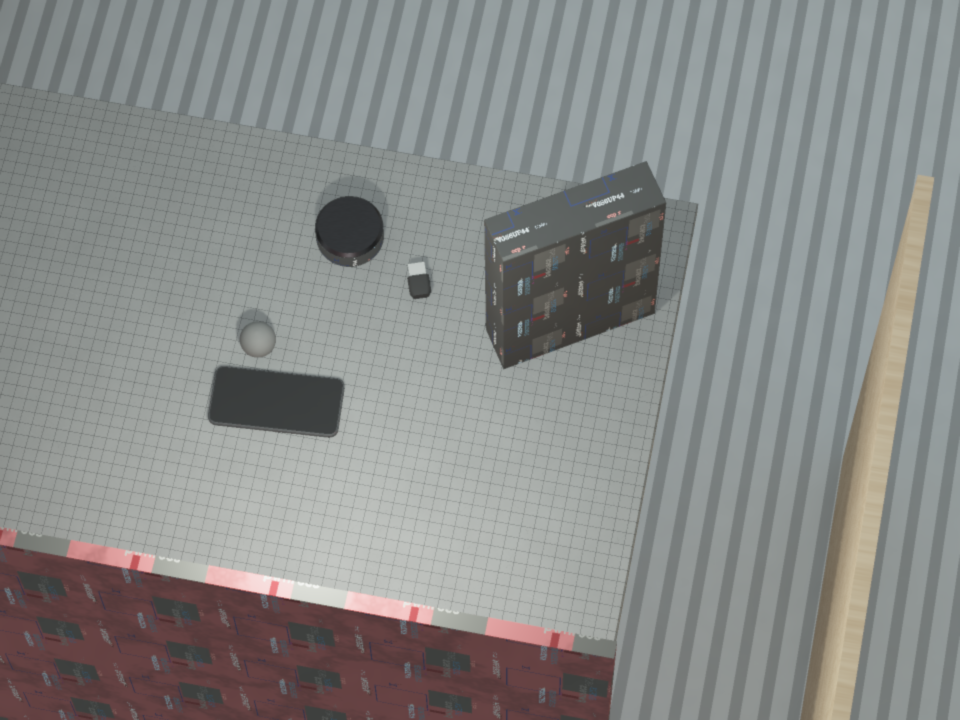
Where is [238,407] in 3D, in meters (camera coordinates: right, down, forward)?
(-0.293, 0.058, 3.787)

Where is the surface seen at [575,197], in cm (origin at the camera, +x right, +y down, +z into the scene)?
(10.9, -18.6, 356.3)

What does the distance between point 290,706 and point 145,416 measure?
0.393 meters

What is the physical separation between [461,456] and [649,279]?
0.312 metres

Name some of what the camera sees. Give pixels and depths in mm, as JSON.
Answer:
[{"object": "can", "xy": [349, 231], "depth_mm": 3851}, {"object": "box", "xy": [573, 264], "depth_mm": 3614}]

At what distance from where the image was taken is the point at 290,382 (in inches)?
149.59

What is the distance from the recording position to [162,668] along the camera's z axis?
3724 millimetres

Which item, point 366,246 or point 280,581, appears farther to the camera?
point 366,246

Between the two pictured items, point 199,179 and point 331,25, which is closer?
point 199,179

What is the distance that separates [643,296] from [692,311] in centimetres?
89.9

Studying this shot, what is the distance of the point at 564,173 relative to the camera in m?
4.764

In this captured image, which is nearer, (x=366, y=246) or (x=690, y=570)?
(x=366, y=246)

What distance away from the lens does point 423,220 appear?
3896 mm

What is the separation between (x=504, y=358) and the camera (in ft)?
12.409

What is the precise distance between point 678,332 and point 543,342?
35.37 inches

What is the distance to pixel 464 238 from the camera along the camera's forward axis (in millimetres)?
3885

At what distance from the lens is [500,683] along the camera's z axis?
3516 millimetres

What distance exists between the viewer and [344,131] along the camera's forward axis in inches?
188.84
